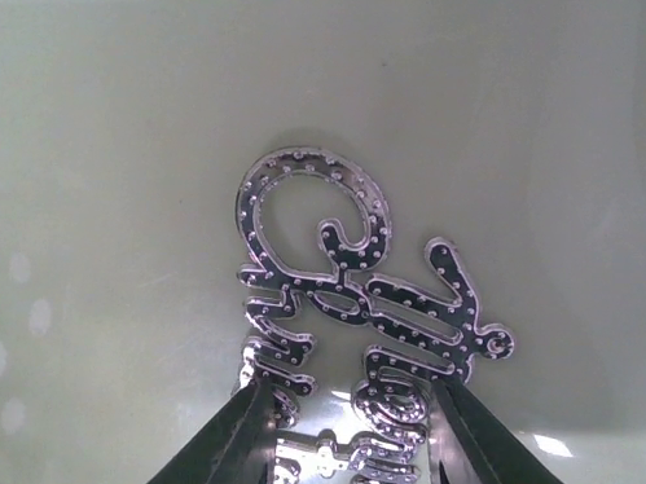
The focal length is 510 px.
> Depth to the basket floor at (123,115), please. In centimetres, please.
Somewhere near 8.7 centimetres.
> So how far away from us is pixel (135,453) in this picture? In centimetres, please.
The depth is 10.6 centimetres.
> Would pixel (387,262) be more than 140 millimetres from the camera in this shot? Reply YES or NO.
NO
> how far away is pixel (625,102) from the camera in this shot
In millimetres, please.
About 78 millimetres from the camera.
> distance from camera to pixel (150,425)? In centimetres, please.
The depth is 10.4 centimetres.
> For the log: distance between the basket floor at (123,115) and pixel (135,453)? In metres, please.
They're about 0.068 metres apart.
